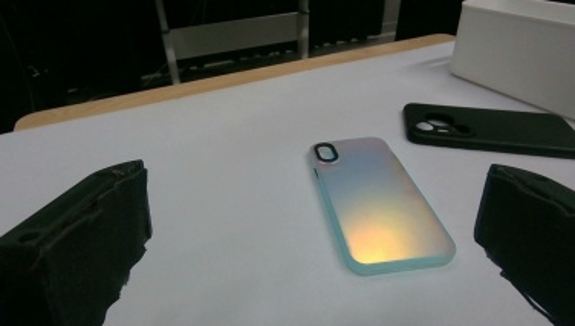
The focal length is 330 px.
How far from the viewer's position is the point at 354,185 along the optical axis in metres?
0.274

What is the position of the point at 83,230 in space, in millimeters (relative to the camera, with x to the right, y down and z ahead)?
(-39, 13, 62)

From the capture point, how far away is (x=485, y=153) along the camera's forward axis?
0.322 metres

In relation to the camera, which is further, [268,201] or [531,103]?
[531,103]

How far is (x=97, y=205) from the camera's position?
66 millimetres

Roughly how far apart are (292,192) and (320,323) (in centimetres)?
11.5

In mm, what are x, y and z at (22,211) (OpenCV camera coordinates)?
(-214, 40, 262)

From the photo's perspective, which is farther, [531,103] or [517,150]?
[531,103]

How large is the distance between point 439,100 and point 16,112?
1383mm

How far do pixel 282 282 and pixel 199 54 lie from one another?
1.737 m

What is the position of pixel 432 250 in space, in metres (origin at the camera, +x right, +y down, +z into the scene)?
(0.097, 0.058, 0.223)

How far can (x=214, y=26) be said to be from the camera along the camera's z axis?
170.7 cm

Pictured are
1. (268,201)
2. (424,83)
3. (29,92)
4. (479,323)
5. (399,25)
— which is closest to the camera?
(479,323)

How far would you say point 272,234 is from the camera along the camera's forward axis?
0.243 metres

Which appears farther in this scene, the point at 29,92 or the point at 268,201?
the point at 29,92

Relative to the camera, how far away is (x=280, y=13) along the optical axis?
2085 mm

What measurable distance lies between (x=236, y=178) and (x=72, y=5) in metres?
1.725

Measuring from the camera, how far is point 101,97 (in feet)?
5.888

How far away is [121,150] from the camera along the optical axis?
0.332 meters

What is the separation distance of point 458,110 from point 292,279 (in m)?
0.276

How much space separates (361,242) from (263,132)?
6.96 inches

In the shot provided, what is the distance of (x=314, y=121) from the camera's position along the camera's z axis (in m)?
0.377

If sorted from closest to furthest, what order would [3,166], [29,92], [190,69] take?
[3,166], [29,92], [190,69]
